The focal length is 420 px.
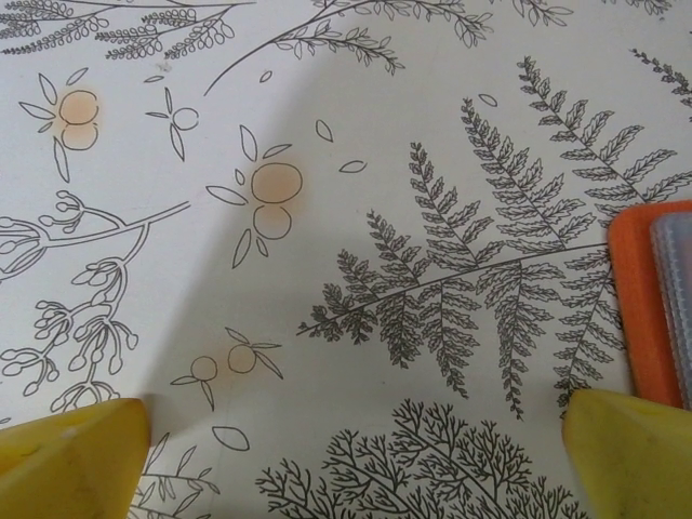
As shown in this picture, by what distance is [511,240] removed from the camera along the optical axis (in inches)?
3.98

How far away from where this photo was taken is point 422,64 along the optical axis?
11.0cm

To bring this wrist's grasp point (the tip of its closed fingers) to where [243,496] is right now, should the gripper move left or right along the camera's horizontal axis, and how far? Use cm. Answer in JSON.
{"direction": "left", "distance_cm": 2.5}

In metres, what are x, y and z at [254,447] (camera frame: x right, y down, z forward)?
(-0.022, 0.042, 0.095)

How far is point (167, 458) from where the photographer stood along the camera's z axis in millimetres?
95

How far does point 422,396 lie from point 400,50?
0.088 meters

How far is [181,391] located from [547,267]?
0.091m

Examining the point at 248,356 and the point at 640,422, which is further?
the point at 248,356

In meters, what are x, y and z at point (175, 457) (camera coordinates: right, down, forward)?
(-0.040, 0.045, 0.095)

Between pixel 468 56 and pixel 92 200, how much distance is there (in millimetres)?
104

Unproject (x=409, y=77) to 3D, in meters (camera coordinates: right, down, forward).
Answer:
(0.016, -0.048, 0.110)

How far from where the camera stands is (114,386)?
0.322 ft

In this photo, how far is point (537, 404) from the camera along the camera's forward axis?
0.094 m

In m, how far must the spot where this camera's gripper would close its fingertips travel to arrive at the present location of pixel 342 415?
0.004

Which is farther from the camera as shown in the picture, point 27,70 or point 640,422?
point 27,70

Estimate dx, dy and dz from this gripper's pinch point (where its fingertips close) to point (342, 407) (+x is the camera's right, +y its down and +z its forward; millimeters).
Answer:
(-4, -1, 2)

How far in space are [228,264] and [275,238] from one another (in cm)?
1.3

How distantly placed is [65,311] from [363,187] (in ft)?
0.259

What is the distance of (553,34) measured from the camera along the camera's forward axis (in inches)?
4.36

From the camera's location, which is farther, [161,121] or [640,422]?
[161,121]

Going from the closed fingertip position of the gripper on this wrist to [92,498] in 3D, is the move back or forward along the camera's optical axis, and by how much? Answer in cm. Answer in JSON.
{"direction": "back", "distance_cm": 1.9}

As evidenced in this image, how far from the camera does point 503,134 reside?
0.348 feet

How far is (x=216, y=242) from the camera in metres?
0.103

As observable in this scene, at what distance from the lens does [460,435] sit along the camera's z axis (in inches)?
3.69

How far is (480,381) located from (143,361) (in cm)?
7.9
